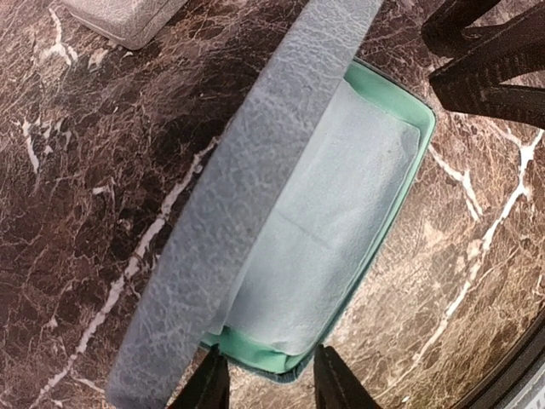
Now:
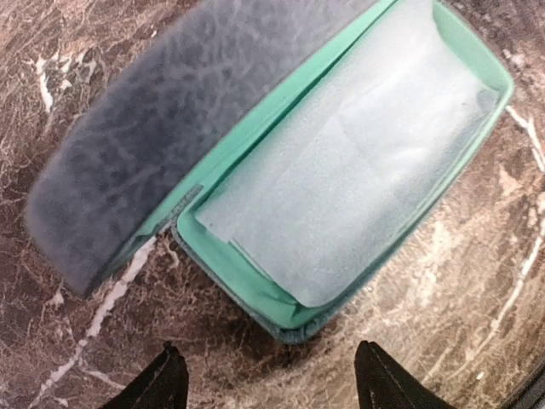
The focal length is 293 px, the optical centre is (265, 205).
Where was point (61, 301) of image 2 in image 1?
[55, 324]
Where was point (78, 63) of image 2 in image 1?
[57, 131]
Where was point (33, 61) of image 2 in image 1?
[20, 123]
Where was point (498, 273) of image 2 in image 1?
[419, 314]
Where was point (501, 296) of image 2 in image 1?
[423, 334]
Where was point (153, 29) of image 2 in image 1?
[115, 105]
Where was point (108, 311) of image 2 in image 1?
[92, 334]
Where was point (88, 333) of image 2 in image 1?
[77, 350]
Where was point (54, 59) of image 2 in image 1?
[37, 124]
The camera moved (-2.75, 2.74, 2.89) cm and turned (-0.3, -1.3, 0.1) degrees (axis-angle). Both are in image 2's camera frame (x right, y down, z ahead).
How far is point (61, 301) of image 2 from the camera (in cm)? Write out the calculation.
Match in image 1: (55, 324)
Lens distortion: too large to triangulate
Depth ≈ 11.7 cm
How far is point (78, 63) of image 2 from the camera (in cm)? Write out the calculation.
Match in image 1: (57, 131)
Lens distortion: too large to triangulate
Depth ≈ 11.7 cm
